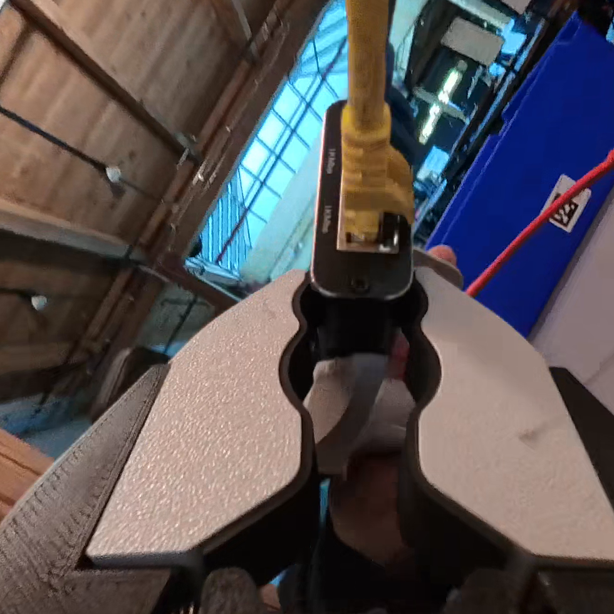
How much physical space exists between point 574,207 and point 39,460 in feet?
3.087

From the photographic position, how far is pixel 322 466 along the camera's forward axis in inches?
5.95

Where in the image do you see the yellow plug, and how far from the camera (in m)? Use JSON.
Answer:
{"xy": [369, 188], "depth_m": 0.100}

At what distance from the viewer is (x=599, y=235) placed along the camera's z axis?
1.215 ft

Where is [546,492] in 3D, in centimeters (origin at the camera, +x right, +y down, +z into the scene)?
(3.4, 2.6, 6.7)

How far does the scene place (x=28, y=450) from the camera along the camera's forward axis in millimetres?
953

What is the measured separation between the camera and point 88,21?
3.605 m

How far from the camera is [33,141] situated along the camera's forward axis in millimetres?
3786

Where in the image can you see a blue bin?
[539,195]

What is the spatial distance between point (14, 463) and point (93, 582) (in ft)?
3.228

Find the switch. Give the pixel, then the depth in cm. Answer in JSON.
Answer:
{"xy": [359, 267], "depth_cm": 11.0}

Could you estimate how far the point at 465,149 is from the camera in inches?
162.52

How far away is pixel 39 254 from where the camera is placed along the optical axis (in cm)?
447.9

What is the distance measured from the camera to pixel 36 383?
518.1cm

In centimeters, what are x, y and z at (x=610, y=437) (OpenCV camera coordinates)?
(4.8, 2.1, 7.5)
